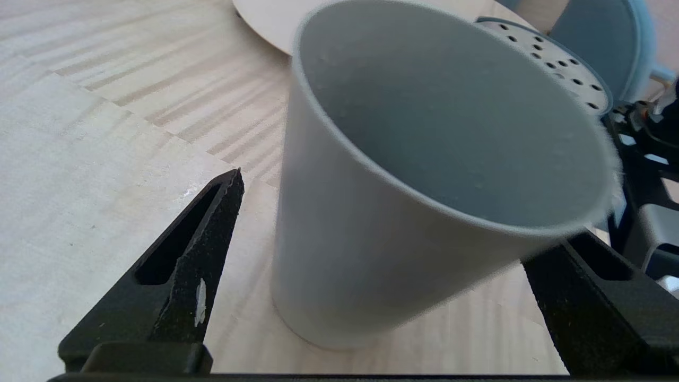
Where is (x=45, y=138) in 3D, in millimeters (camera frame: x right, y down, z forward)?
(-156, -29, 181)

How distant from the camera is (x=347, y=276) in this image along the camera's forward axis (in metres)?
0.091

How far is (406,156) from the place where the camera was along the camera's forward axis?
128 mm

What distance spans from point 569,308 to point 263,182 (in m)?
0.156

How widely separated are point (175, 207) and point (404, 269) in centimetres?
13.9

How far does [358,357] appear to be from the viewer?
155 mm

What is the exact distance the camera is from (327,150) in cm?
6.6

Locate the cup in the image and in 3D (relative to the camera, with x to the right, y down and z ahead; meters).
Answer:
[371,254], at (0.007, 0.014, 0.079)

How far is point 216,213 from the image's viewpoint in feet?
0.344

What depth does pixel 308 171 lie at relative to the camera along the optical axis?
78mm

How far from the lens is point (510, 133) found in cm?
10.4

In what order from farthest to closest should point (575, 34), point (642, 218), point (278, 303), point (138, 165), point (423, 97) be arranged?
point (575, 34)
point (642, 218)
point (138, 165)
point (278, 303)
point (423, 97)

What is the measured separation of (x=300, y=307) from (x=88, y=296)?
3.60 inches

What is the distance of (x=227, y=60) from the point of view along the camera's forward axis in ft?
0.852

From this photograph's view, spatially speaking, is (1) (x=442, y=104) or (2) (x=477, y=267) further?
(1) (x=442, y=104)

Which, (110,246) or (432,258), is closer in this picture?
(432,258)

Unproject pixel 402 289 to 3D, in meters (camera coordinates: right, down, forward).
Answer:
(0.016, 0.024, 0.087)

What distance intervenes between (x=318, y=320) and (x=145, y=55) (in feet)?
0.733
